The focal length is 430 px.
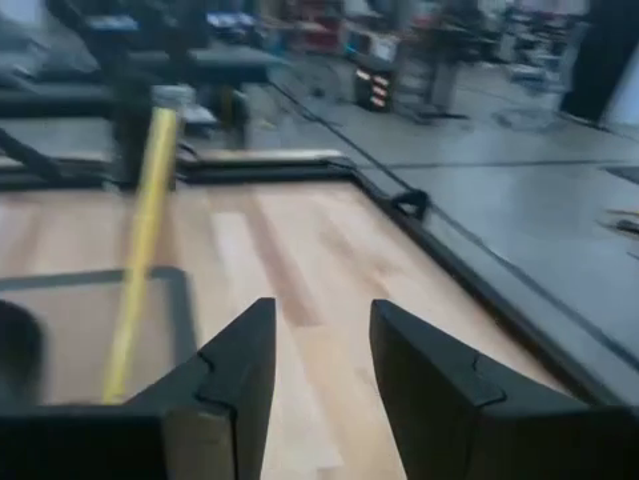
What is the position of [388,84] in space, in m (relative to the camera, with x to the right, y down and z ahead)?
(0.807, -1.859, 5.226)

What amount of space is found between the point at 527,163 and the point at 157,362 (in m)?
4.50

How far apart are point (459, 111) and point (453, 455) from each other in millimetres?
6125

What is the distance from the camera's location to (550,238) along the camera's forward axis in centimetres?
290.1

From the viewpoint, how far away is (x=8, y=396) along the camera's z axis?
0.983 feet

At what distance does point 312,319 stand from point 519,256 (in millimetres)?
2475

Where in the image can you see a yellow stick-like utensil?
[144,228]

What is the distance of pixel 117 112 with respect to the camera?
2.048ft

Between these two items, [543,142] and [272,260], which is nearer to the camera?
[272,260]

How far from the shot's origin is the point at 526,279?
7.992 feet

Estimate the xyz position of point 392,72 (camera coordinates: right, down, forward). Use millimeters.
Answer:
(844, -1978, 5164)

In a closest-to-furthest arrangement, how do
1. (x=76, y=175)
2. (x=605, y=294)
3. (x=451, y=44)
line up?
(x=76, y=175)
(x=605, y=294)
(x=451, y=44)

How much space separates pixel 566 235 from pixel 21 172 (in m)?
3.10

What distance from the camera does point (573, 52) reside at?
533.2 centimetres

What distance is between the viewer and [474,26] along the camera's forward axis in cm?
490.0

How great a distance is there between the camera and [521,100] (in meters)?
5.78

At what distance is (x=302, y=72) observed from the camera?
515.3 centimetres

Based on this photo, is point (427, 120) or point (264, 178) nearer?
point (264, 178)
